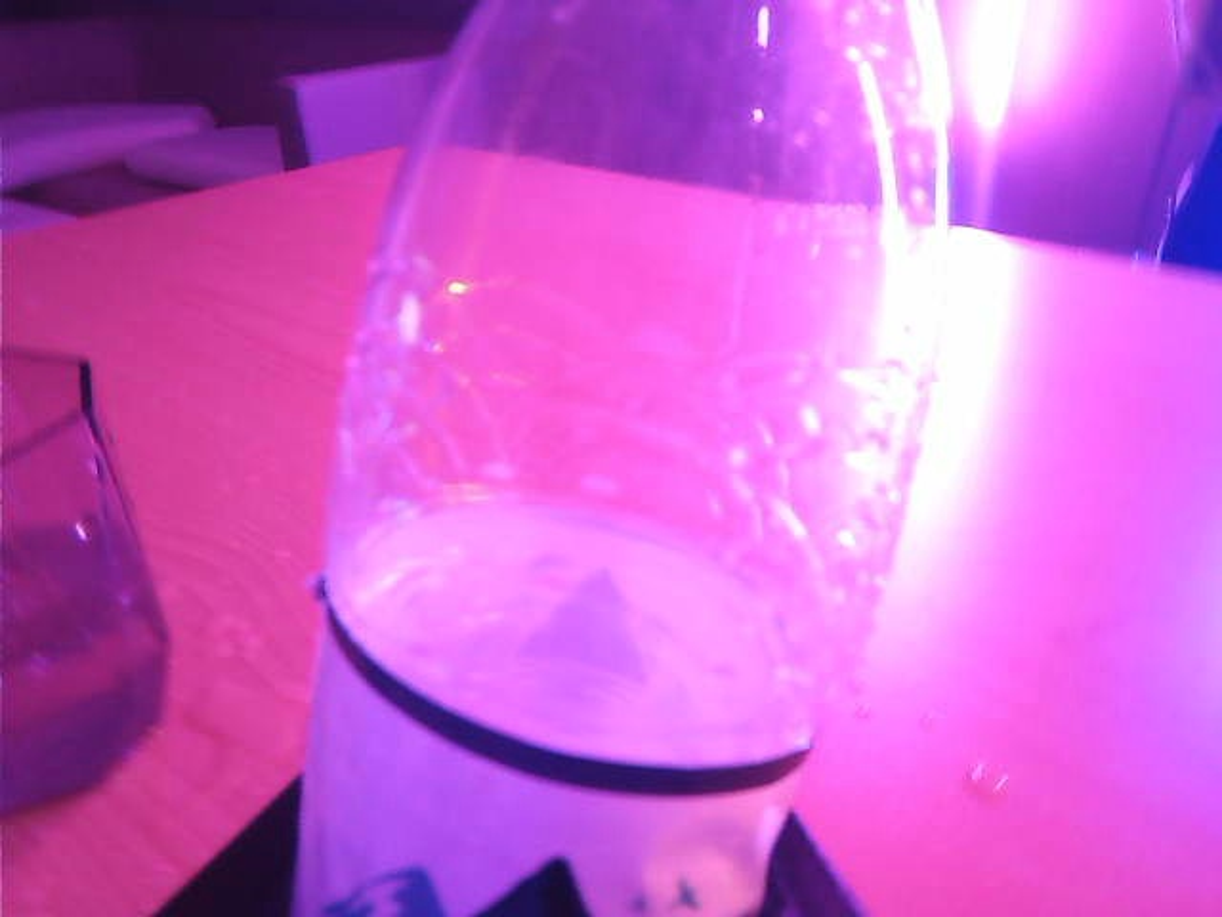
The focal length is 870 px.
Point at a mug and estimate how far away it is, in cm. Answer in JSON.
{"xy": [58, 593], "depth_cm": 20.3}
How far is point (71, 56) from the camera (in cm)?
242.2
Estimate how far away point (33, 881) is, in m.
0.21
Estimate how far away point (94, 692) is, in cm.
23.1
